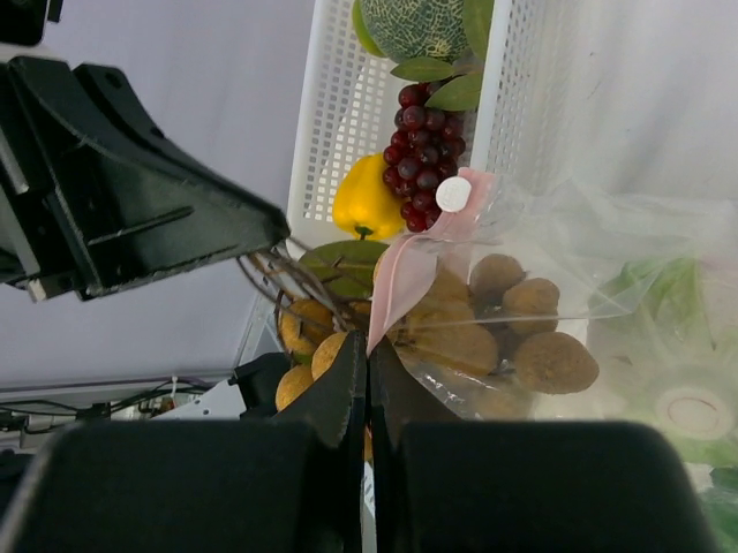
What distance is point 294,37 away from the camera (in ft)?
1.91

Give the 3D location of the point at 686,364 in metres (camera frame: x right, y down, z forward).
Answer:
(0.190, 0.051, 0.271)

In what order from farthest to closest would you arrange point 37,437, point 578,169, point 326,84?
point 37,437, point 326,84, point 578,169

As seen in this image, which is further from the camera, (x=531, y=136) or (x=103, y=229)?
(x=531, y=136)

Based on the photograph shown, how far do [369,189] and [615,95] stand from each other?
23.0cm

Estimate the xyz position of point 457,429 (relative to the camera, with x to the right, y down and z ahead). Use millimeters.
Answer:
(6, 11, 34)

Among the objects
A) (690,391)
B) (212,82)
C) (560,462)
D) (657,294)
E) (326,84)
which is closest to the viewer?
(560,462)

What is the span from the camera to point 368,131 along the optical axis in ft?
1.73

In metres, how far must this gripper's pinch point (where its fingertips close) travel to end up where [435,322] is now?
0.03

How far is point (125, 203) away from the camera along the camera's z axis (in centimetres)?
19.2

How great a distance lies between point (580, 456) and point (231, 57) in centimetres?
62.9

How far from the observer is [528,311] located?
0.17 metres

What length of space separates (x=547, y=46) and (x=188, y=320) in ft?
2.11

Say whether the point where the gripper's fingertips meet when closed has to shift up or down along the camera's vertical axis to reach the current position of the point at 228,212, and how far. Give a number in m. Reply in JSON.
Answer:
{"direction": "up", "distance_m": 0.047}

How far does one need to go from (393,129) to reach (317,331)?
0.40 metres

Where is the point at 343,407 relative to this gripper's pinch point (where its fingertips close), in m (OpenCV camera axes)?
(-0.004, 0.004, -0.065)

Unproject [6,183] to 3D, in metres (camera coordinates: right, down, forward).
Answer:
(-0.147, -0.039, 0.179)

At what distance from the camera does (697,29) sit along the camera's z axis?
11.91 inches

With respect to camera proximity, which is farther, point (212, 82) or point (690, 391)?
point (212, 82)

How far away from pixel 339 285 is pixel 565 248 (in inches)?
9.07

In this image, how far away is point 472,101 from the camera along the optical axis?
1.360 feet

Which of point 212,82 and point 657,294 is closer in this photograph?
point 657,294

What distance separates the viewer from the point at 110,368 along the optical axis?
0.72 m

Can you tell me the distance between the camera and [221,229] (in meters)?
0.18

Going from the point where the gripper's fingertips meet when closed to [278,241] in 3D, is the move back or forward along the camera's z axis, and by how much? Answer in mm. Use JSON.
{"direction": "forward", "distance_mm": 34}

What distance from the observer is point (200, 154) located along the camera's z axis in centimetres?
60.4

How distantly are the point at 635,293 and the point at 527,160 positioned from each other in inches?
5.86
